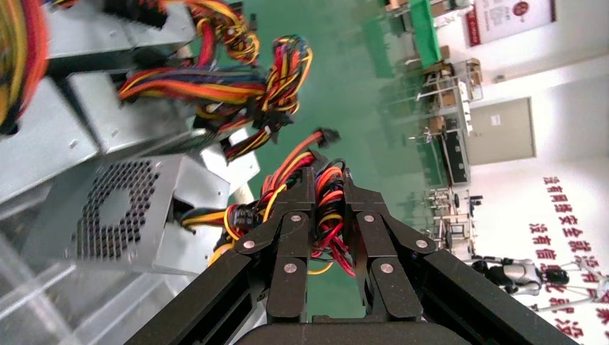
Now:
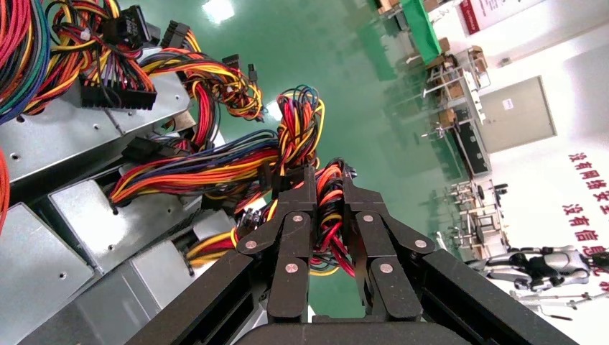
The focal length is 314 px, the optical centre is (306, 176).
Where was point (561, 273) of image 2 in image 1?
[516, 283]
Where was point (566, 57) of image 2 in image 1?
[555, 83]
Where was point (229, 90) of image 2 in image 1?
[230, 32]
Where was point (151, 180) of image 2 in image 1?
[155, 83]
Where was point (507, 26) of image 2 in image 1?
[506, 44]
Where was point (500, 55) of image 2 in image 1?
[496, 71]
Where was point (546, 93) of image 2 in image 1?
[532, 115]
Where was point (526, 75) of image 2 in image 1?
[517, 95]
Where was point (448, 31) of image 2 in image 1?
[450, 40]
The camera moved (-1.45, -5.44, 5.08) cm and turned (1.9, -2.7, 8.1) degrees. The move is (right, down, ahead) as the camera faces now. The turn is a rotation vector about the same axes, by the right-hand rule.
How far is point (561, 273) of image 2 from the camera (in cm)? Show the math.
Match in image 1: (516, 283)
Lens distortion: small
Without the rotation = (516, 283) rotated by (-1.9, 2.7, -8.1) degrees = (555, 265)
Disparity in y = 265 - 273 = -8 px, too small to triangulate
Depth: about 301.6 cm
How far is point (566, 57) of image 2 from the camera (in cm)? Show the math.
Match in image 1: (555, 83)
Lens distortion: small
Without the rotation = (555, 83) rotated by (-1.9, 2.7, -8.1) degrees = (561, 55)
Disparity in x = 561 - 566 = -5 px, too small to triangulate
Depth: about 444.8 cm
